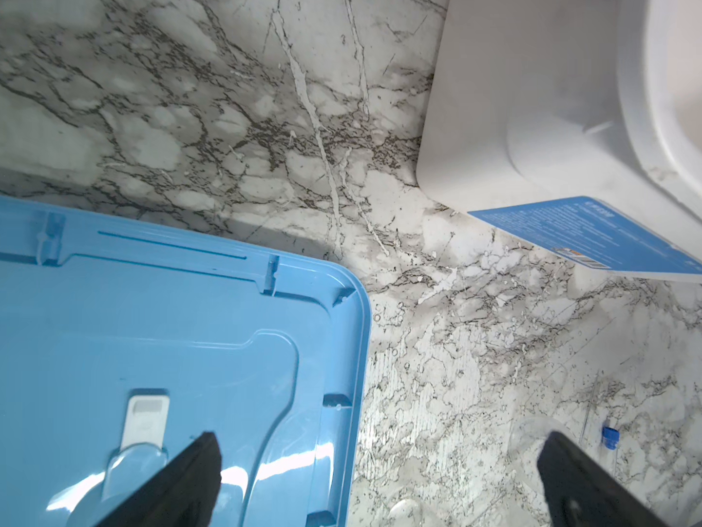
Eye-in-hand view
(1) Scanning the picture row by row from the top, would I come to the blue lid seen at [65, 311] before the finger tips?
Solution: yes
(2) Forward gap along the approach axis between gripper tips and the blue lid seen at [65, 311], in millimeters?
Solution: 76
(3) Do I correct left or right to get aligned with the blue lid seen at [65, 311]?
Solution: left
